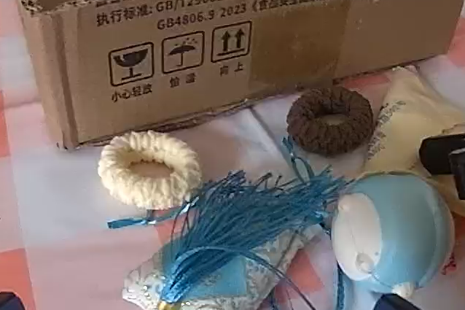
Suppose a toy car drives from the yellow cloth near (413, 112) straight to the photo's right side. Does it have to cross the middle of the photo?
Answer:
no
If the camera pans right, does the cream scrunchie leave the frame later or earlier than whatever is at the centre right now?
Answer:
earlier
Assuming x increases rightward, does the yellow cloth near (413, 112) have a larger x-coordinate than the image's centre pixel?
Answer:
yes
